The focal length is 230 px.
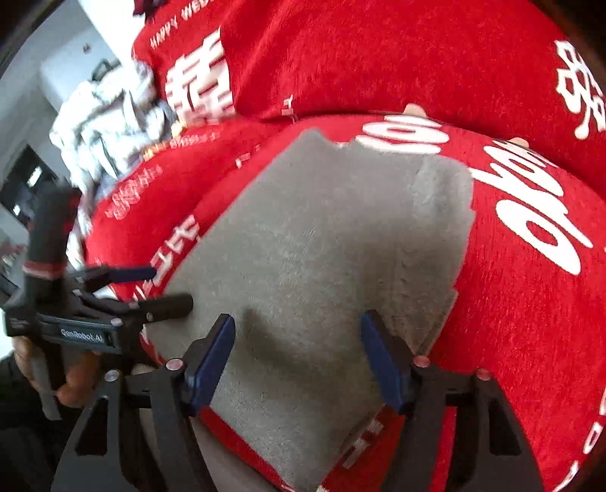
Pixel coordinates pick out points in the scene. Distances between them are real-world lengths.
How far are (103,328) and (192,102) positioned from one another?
26.94 inches

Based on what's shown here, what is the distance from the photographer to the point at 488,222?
16.6cm

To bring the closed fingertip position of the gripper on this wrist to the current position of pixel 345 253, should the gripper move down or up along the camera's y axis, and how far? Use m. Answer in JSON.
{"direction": "up", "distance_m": 0.039}

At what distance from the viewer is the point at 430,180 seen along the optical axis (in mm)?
162

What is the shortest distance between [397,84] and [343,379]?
40.0cm

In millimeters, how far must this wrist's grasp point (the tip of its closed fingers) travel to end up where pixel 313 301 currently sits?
15

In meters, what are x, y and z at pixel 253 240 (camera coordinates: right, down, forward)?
(-0.033, -0.013, 0.178)

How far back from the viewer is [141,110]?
53.5cm

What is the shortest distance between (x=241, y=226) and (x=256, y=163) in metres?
0.21

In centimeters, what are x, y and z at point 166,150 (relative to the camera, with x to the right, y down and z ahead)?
(-38.7, -31.9, 56.9)

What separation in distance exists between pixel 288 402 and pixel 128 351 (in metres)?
0.09

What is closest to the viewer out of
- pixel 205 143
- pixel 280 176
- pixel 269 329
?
pixel 269 329

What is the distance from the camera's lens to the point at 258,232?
181 mm

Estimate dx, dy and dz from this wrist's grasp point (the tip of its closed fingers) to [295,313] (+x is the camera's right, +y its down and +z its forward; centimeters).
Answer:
(-0.2, -0.4, 0.4)

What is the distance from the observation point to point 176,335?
0.16 metres

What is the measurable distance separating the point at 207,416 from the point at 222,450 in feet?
0.13

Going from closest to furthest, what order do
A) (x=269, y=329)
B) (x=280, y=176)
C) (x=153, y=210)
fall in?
(x=269, y=329), (x=280, y=176), (x=153, y=210)

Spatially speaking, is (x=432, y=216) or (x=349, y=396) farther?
(x=432, y=216)

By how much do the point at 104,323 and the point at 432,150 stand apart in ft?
1.24

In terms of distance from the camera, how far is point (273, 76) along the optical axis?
38.8 centimetres

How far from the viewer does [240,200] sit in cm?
22.0

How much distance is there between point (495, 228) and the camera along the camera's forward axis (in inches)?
6.27

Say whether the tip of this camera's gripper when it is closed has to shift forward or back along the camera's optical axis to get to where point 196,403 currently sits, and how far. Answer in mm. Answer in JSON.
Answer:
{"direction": "back", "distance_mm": 69}

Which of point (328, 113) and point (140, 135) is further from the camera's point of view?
point (140, 135)

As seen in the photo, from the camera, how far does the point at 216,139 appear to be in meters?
0.50

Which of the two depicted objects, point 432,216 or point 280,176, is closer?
point 432,216

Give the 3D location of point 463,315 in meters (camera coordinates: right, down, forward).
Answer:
(0.123, 0.043, 0.136)
